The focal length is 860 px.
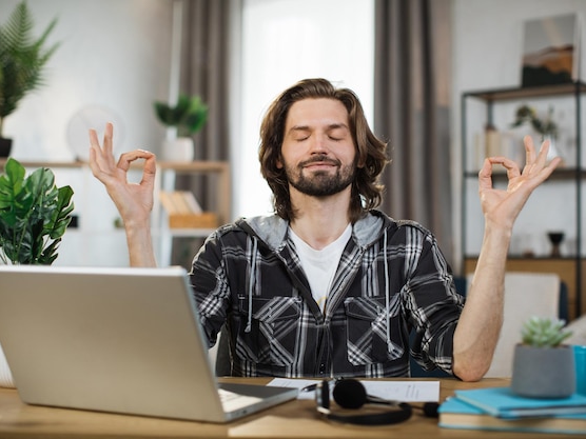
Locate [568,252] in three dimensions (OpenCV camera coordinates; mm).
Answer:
(1413, 168, 4383)

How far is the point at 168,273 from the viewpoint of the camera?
1093 millimetres

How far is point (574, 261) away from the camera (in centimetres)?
416

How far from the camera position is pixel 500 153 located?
172 inches

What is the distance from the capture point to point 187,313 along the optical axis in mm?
1109

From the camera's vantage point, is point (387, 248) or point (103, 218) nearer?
point (387, 248)

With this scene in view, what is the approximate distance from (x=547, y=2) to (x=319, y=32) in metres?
1.35

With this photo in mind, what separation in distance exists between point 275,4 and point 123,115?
1181 millimetres

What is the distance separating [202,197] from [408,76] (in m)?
1.54

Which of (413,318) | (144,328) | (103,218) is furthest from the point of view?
(103,218)

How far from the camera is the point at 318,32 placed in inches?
203

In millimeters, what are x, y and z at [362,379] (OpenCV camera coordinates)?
(125, 289, 1543)

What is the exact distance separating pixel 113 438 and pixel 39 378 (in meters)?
0.23

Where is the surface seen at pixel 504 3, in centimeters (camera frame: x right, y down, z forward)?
(114, -117, 463)

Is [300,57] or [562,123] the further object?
[300,57]

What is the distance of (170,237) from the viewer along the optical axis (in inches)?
214

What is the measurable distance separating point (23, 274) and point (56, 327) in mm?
90

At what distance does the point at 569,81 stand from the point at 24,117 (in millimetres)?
3061

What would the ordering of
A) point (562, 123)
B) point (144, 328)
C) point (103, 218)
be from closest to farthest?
point (144, 328) → point (562, 123) → point (103, 218)

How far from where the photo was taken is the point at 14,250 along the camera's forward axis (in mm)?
1577

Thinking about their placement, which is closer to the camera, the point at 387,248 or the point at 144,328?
the point at 144,328

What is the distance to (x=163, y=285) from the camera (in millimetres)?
1105

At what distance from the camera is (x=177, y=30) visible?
18.5 feet
